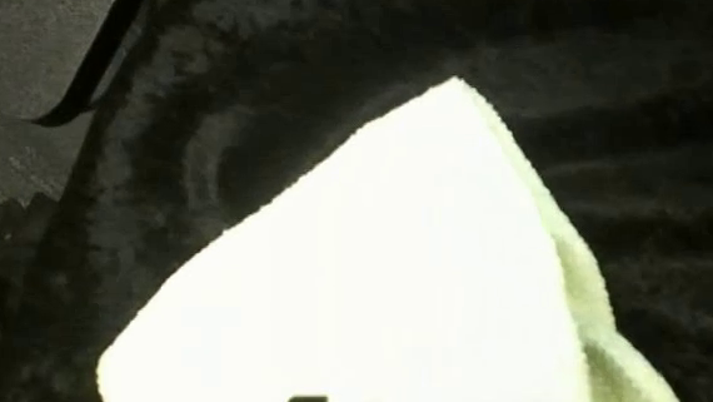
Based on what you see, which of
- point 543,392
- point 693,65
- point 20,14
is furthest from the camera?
point 20,14

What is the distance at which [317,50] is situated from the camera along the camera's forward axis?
24.9 centimetres

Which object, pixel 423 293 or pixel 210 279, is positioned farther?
pixel 210 279

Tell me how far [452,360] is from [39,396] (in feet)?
0.48

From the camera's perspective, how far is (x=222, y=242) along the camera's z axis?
0.23 m

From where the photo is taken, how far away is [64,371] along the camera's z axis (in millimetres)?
265

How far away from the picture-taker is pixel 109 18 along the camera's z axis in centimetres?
33.2

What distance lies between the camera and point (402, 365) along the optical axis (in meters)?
0.18

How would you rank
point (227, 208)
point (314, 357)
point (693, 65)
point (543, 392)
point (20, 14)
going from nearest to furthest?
point (543, 392)
point (314, 357)
point (693, 65)
point (227, 208)
point (20, 14)

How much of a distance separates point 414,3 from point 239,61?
50 mm

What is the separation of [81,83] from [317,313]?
0.568ft

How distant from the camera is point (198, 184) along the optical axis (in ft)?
0.84

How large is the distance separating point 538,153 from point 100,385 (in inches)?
5.13

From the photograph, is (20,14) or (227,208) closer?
(227,208)

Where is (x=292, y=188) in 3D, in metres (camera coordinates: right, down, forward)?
(-0.015, -0.003, 0.224)

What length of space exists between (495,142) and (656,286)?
0.06 metres

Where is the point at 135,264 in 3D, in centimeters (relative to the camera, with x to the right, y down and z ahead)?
(-6.2, 1.8, 26.1)

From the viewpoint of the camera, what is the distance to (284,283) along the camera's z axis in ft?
0.70

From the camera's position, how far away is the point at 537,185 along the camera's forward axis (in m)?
0.20

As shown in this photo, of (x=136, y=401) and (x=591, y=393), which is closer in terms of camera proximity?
(x=591, y=393)

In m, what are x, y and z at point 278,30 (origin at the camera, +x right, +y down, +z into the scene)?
(-0.021, -0.045, 0.253)

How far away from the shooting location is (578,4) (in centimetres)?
22.9
